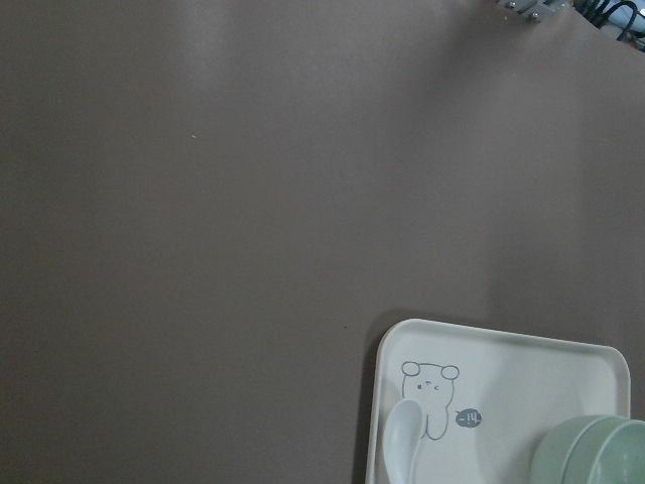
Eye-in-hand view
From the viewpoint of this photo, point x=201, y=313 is 13.0 inches away.
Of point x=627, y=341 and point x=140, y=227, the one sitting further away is point x=627, y=341.
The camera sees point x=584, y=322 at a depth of 19.3 inches.
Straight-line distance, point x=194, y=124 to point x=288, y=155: 3.0 inches.
